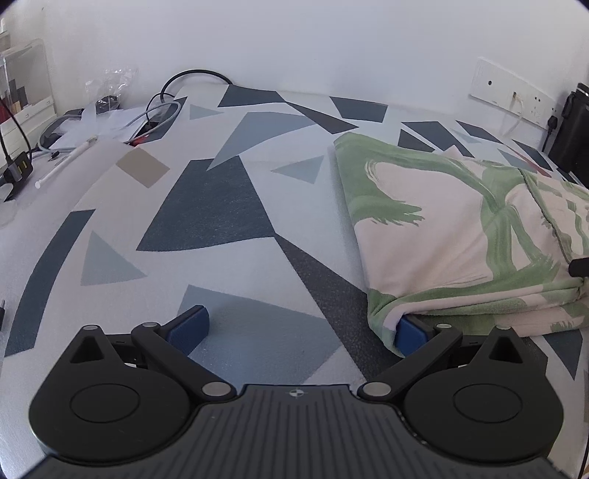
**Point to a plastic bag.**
(110, 85)

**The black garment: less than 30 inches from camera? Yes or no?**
No black garment in view, so I can't say.

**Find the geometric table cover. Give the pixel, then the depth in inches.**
(206, 206), 8.7 inches

